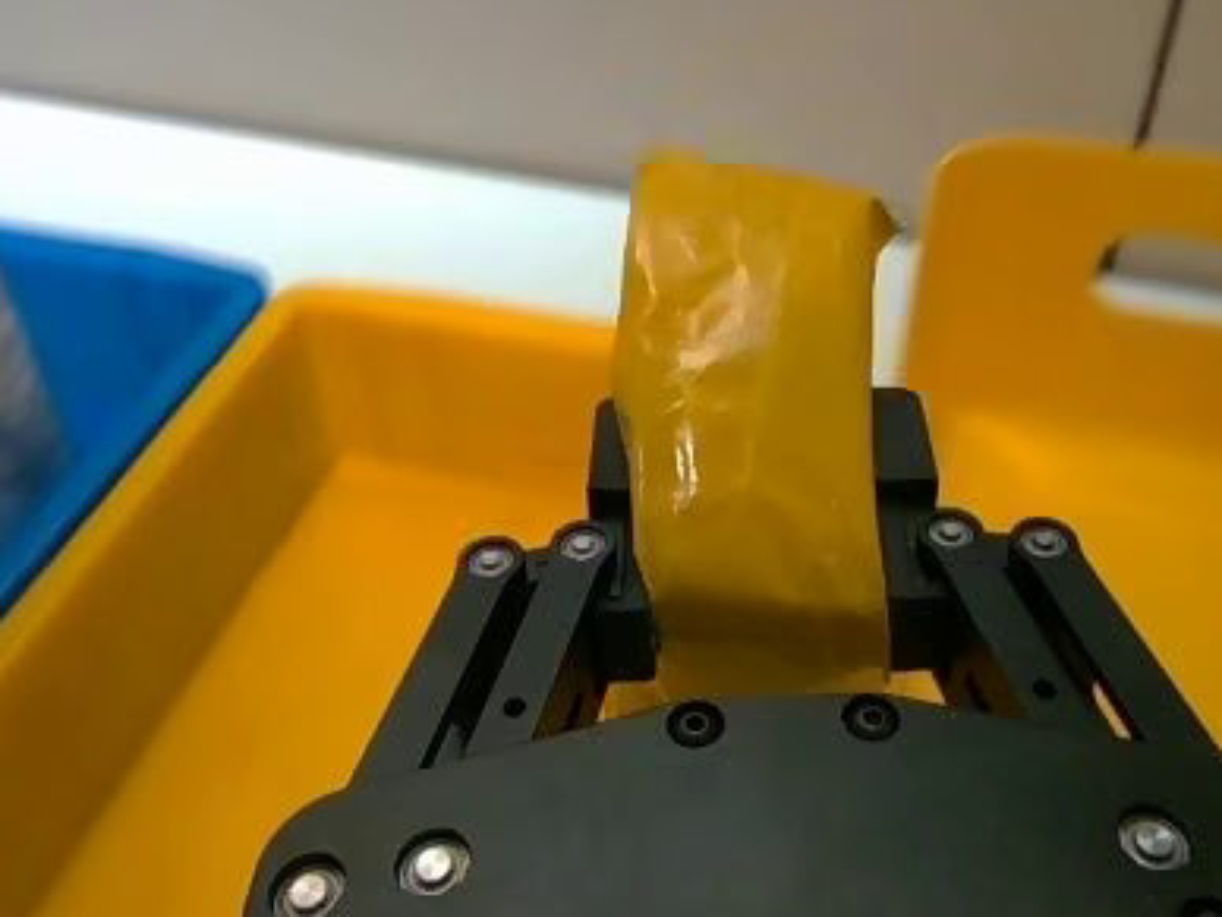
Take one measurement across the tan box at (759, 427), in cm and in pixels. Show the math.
Actual size ≈ 3.1 cm
Edge pixels: (618, 426), (870, 428)
Size in the image = sqrt((870 - 618)^2 + (428 - 426)^2) = 252 px
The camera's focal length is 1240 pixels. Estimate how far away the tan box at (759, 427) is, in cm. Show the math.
Depth = focal length * actual size / size in the image = 1240 * 3.1 / 252 = 15.3 cm
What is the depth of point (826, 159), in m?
0.55
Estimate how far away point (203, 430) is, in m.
0.34
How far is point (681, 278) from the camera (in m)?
0.16
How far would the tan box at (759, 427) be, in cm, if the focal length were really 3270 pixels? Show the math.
Depth = focal length * actual size / size in the image = 3270 * 3.1 / 252 = 40.2 cm
